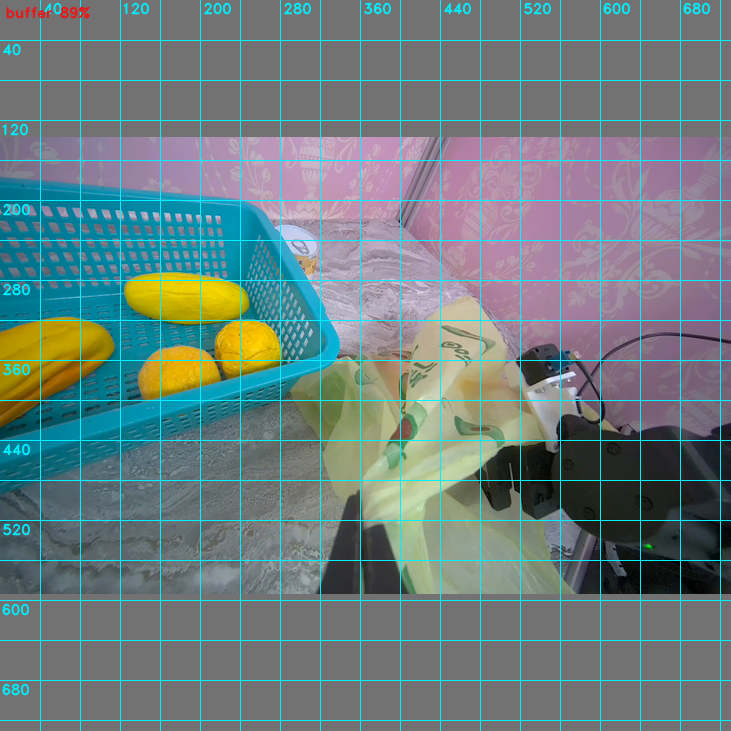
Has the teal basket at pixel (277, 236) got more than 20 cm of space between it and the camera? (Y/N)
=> Y.
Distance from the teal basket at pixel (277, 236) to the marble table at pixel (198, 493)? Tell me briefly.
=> That's roughly 27.4 cm.
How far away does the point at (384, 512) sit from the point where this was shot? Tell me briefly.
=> I'd say 8.9 cm.
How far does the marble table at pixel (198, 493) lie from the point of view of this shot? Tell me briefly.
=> Roughly 23.2 cm from the viewpoint.
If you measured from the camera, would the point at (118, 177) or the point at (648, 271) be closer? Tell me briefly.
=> The nearer one is the point at (118, 177).
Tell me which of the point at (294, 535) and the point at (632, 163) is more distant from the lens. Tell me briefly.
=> The point at (632, 163) lies farther out.
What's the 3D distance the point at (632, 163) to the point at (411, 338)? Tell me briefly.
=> Roughly 46.9 cm in a straight line.
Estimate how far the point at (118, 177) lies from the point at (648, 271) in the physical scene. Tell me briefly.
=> approx 88.5 cm
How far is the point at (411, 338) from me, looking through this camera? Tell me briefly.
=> Somewhere near 46.1 cm.
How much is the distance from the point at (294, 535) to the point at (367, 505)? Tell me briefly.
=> Looks like 19.8 cm.
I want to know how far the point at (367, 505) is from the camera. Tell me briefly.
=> 8.5 cm, roughly.
